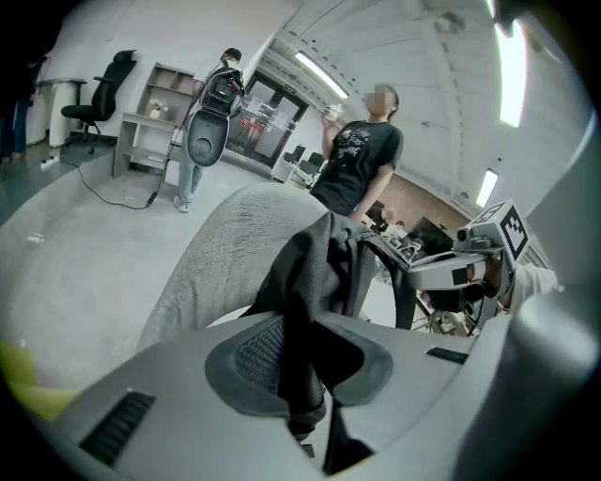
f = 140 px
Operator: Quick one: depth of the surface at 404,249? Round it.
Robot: 230 cm
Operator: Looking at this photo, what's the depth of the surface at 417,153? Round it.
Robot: 259 cm
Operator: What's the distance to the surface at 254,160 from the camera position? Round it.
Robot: 396 cm
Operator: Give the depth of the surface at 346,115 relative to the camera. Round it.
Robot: 290 cm
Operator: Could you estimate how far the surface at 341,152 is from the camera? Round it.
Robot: 70 cm
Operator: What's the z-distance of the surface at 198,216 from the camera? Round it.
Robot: 125 cm
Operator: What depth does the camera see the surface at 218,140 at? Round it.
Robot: 90 cm
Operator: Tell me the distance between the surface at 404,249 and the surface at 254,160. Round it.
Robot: 461 cm
